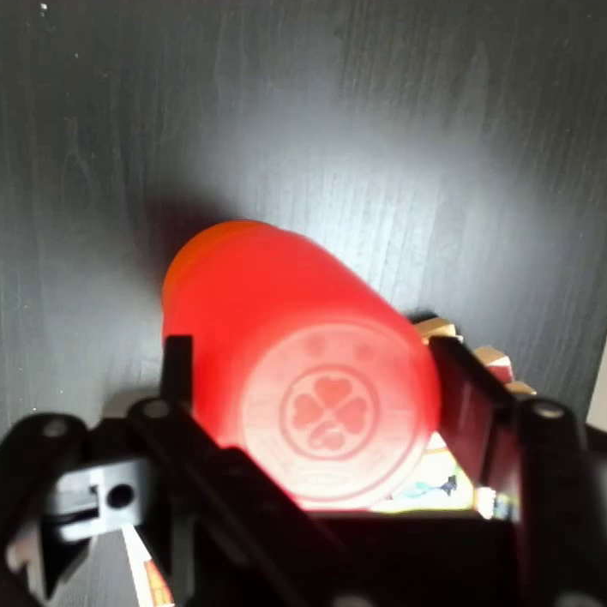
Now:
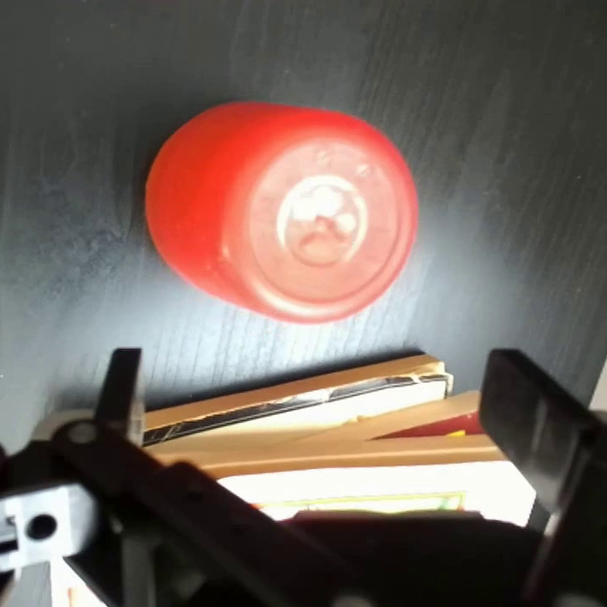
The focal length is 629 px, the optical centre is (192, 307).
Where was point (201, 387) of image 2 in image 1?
hidden
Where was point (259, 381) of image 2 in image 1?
hidden
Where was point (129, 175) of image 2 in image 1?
[142, 203]
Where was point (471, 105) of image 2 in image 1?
[451, 82]
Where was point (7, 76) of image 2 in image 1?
[22, 137]
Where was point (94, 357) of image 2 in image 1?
[137, 364]
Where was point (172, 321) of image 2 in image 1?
hidden
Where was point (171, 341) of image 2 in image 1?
hidden
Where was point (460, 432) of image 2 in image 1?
hidden
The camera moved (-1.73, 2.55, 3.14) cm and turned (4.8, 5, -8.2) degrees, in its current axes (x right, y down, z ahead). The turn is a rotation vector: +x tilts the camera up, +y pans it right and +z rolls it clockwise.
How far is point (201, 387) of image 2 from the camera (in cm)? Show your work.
In image 1: hidden, so can't triangulate
Estimated depth ≈ 28.0 cm
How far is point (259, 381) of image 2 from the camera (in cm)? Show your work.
In image 1: hidden, so can't triangulate
Estimated depth ≈ 28.4 cm
